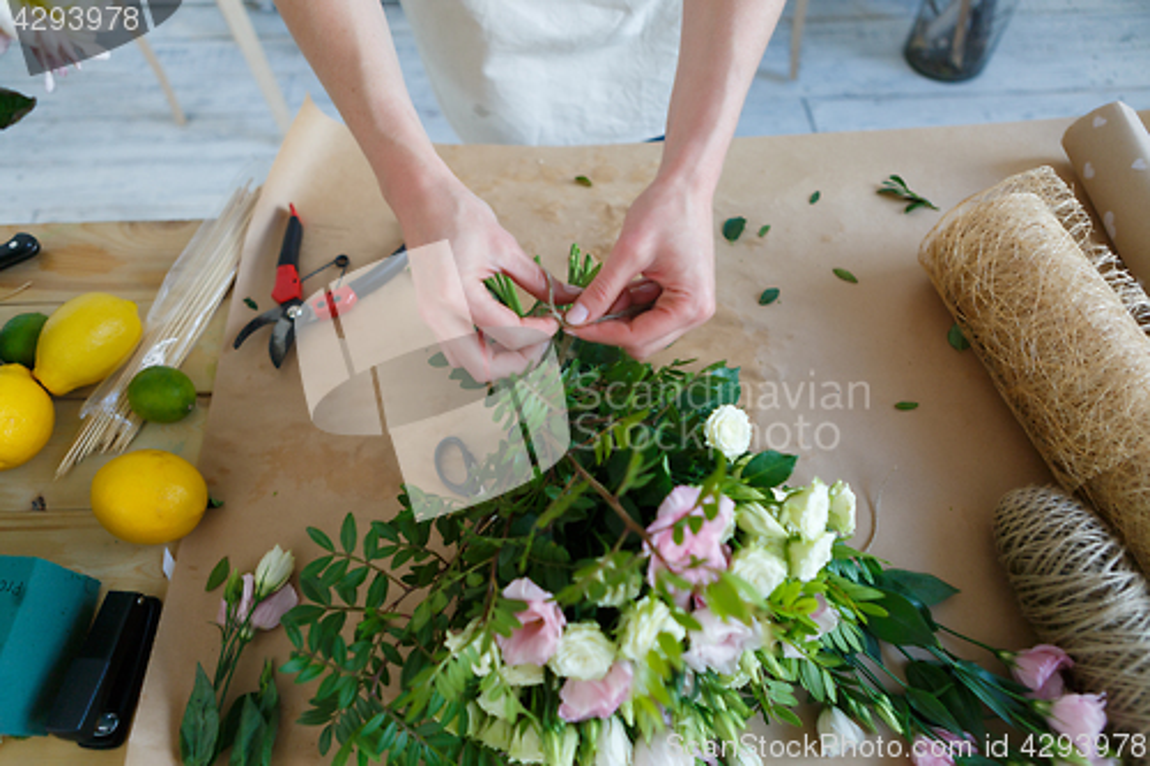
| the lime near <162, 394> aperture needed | 46 millimeters |
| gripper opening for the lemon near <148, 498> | 69 millimeters |
